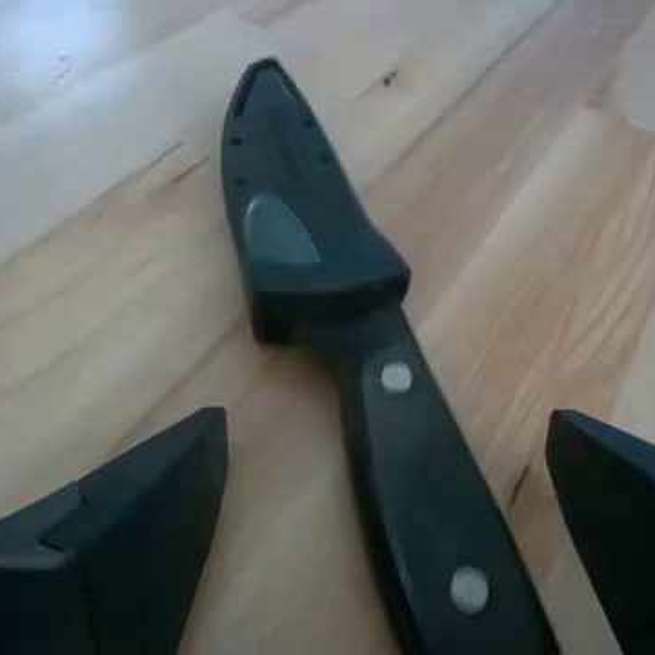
Compared with the jaws, is the black sheathed knife at (326, 272) on the left or the right? Left
